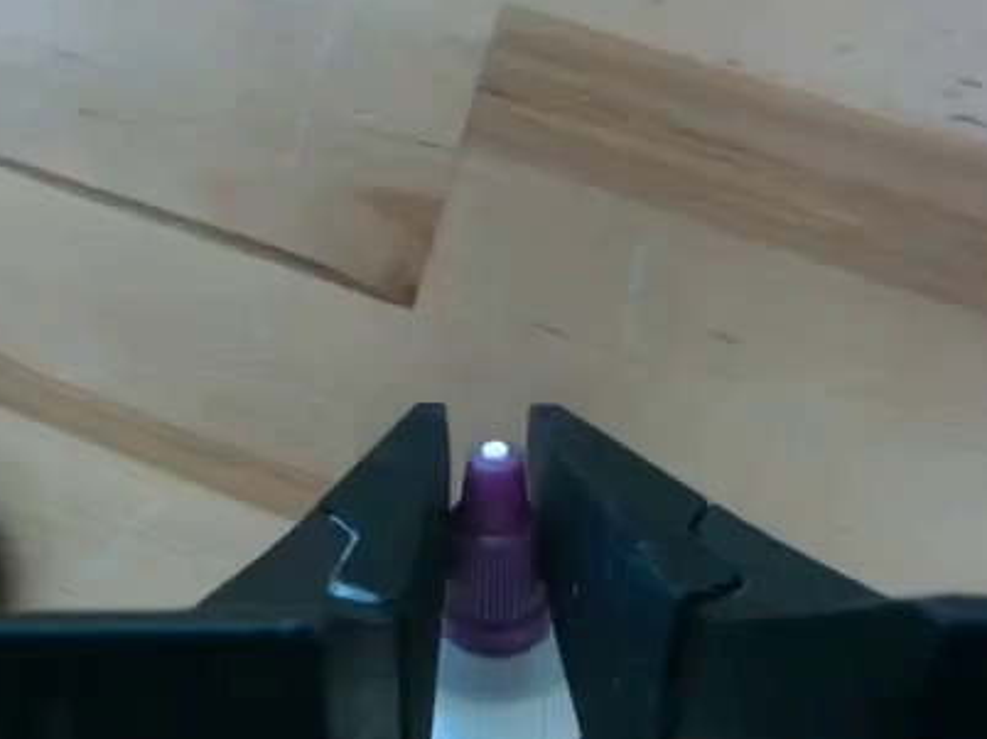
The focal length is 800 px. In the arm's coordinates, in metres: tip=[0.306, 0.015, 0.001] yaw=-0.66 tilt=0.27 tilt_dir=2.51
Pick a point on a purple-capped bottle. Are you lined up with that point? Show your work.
Purple-capped bottle: at (492, 541)
Spot straight below the gripper: (508, 449)
Offset right in the picture: about 0.001 m
Offset up in the picture: about -0.003 m
Picture right, in the arm's axes = (cos(yaw), sin(yaw)) = (cos(-0.66), sin(-0.66)) = (0.790, -0.613)
Picture up, in the arm's axes = (-sin(yaw), cos(yaw)) = (0.613, 0.790)
Move = offset right * picture right + offset up * picture up = 0.001 * (0.790, -0.613) + (-0.003) * (0.613, 0.790) = (-0.001, -0.003) m
New position = tip + move = (0.306, 0.015) + (-0.001, -0.003) = (0.305, 0.012) m
Length of the move = sqrt((-0.001)^2 + (-0.003)^2) = 0.003 m
Lined up (within 0.02 m)? 0.003 < 0.02, so yes
